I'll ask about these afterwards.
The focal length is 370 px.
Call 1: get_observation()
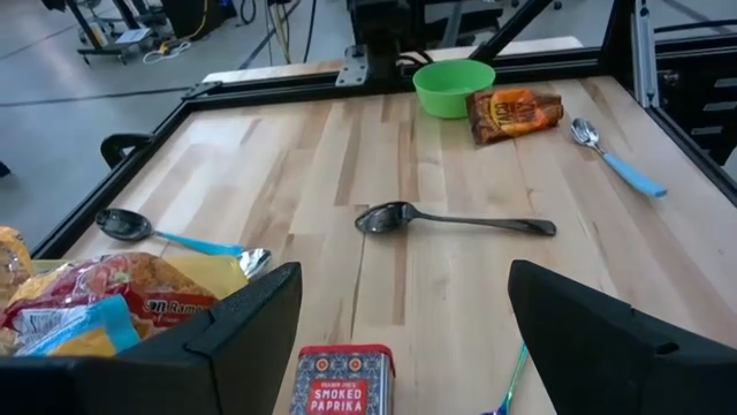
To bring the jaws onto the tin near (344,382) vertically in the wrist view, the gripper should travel 5.0 in down.
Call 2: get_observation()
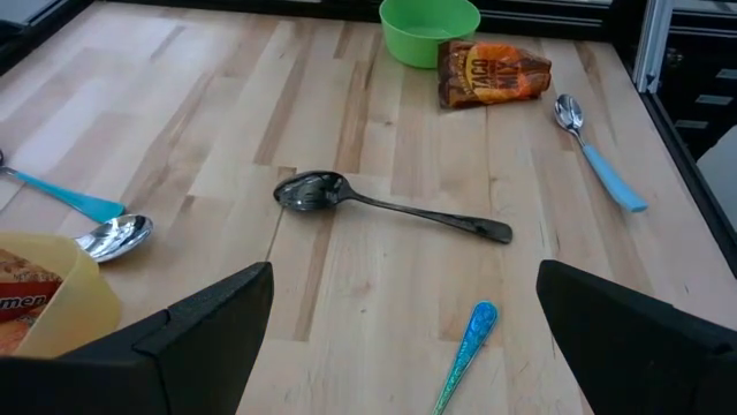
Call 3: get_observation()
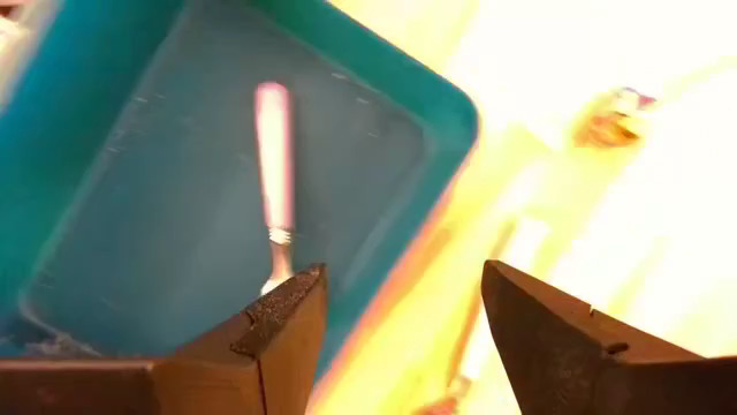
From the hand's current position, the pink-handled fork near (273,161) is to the left.
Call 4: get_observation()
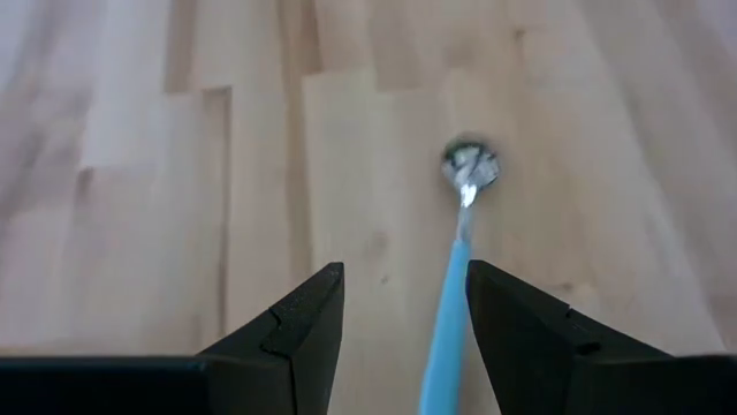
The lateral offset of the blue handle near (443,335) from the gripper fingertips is 0.9 in right.
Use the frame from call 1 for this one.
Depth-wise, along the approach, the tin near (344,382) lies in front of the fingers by 3.4 in.
